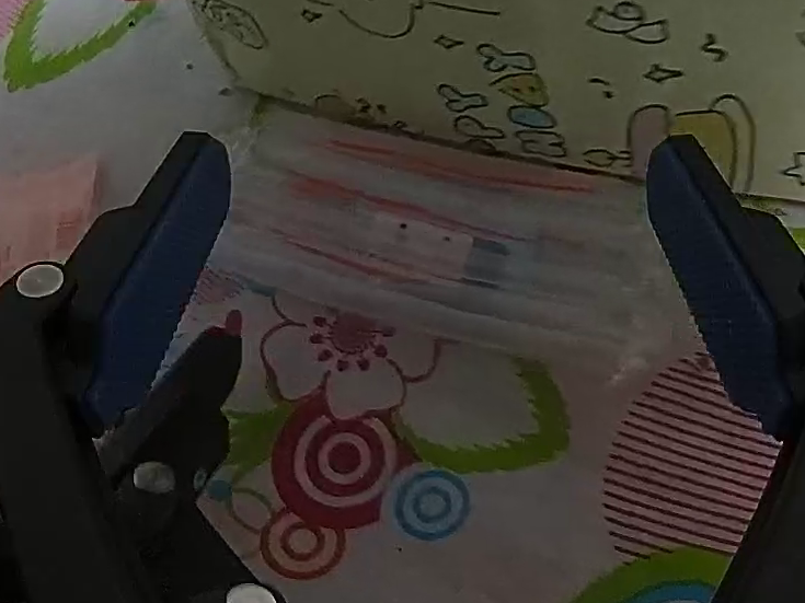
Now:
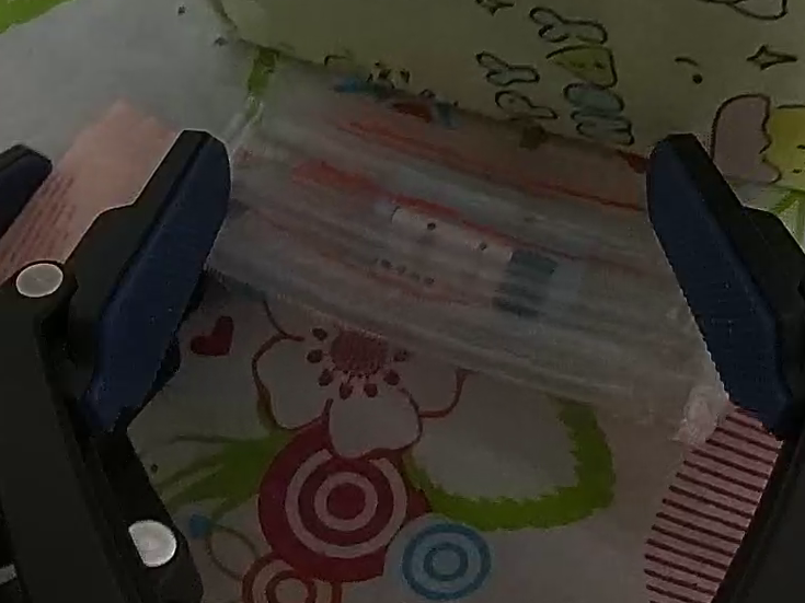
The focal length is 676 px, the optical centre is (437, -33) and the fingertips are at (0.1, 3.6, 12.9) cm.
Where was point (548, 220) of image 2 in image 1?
[500, 210]
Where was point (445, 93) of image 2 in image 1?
[414, 123]
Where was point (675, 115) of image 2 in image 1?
[595, 127]
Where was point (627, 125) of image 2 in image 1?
[559, 139]
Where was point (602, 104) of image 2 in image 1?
[538, 122]
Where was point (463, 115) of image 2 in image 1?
[429, 140]
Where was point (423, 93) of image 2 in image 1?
[396, 124]
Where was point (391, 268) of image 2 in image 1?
[374, 259]
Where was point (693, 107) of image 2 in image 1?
[609, 119]
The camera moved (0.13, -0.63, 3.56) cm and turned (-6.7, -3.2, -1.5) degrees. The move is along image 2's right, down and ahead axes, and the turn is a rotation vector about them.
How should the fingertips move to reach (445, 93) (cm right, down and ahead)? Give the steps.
Match in image 1: (414, 123)
Lens distortion: small
Corrected for the turn = (414, 123) rotated by (6.7, 3.2, 1.5) degrees = (449, 41)
Shift in y = 41 - 93 = -52 px
Pixels from centre = 41 - (-33) = 74 px
Depth = (focal length * move down - pixels from centre * move ahead) / shift = (676 * (-0.63) - 74 * 3.56) / (-52) = (-425.88 - 263.44) / (-52) = -689.32 / (-52) = 13.3 cm
Right of the camera = (x - centre x) * depth / focal length = (445 - 437) * 13.3 / 676 = 0.2 cm
Down from the camera = (y - centre y) * depth / focal length = (93 - (-33)) * 13.3 / 676 = 2.5 cm
Offset = (right, down, depth) - fingertips = (0.2, 2.5, 13.3) - (0.1, 3.6, 12.9) = (0.1, -1.1, 0.4) cm
Would the fingertips close on that exact spot? maybe
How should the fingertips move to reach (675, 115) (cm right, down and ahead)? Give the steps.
Match in image 1: (595, 127)
Lens distortion: large, but it mostly cancels out here
Corrected for the turn = (595, 127) rotated by (6.7, 3.2, 1.5) degrees = (628, 52)
Shift in y = 52 - 115 = -63 px
Pixels from centre = 52 - (-33) = 85 px
Depth = (focal length * move down - pixels from centre * move ahead) / shift = (676 * (-0.63) - 85 * 3.56) / (-63) = (-425.88 - 302.6) / (-63) = -728.48 / (-63) = 11.6 cm
Right of the camera ~ 4.3 cm
Down from the camera ~ 2.7 cm
Offset = (right, down, depth) - fingertips = (4.3, 2.7, 11.6) - (0.1, 3.6, 12.9) = (4.2, -0.9, -1.3) cm
Would the fingertips close on that exact spot? maybe
